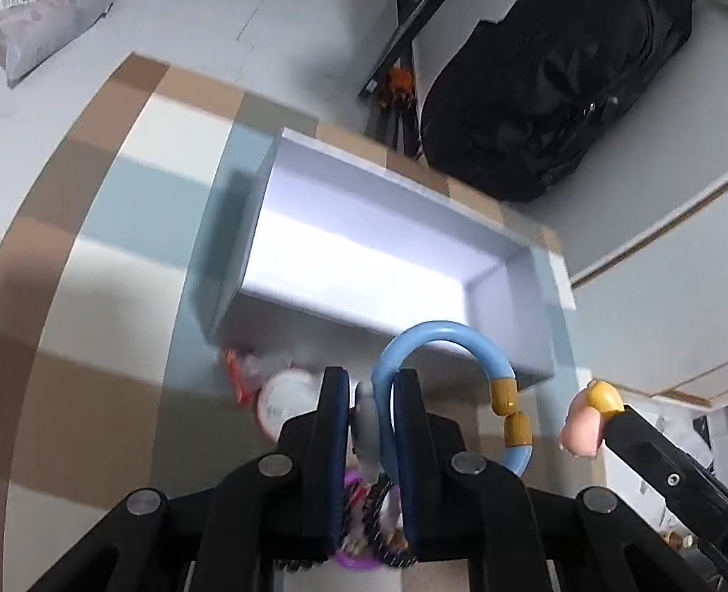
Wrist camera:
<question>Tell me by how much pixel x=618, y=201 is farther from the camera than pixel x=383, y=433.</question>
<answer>35.5 centimetres</answer>
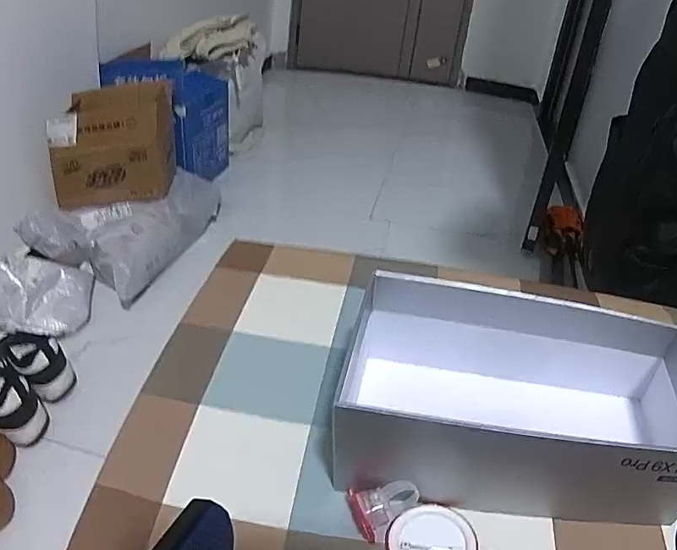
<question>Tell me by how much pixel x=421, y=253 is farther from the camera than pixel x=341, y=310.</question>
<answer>83.2 centimetres</answer>
